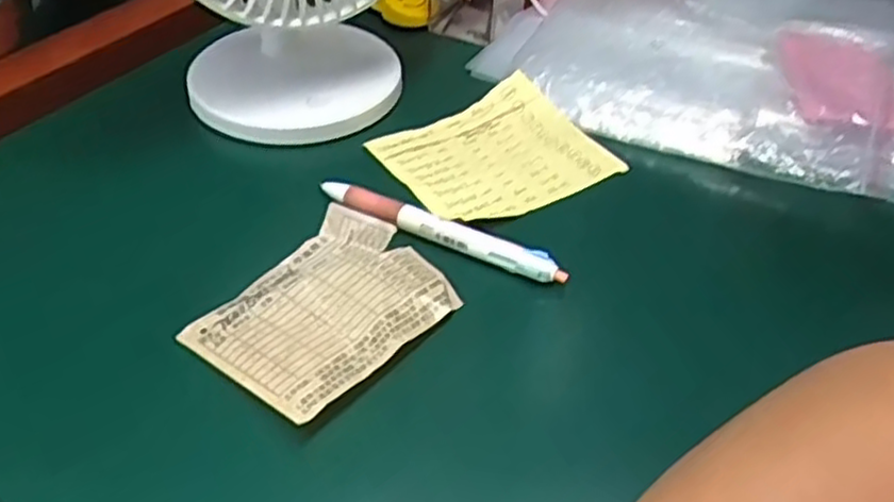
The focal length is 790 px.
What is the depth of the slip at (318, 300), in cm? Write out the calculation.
Opposite edges: (242, 386), (410, 246)
Actual size across the line of sight ≈ 10.3 cm
Size in the image = √((410 - 242)² + (386 - 246)²) = 219 px
Depth = focal length × actual size / size in the image = 790 × 10.3 / 219 = 37.2 cm
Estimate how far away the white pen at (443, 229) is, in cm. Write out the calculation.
Opposite edges: (321, 188), (568, 277)
Actual size across the line of sight ≈ 13.8 cm
Size in the image = √((568 - 321)² + (277 - 188)²) = 263 px
Depth = focal length × actual size / size in the image = 790 × 13.8 / 263 = 41.5 cm
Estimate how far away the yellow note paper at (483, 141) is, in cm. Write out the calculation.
Opposite edges: (364, 144), (627, 170)
Actual size across the line of sight ≈ 15.9 cm
Size in the image = √((627 - 364)² + (170 - 144)²) = 264 px
Depth = focal length × actual size / size in the image = 790 × 15.9 / 264 = 47.6 cm
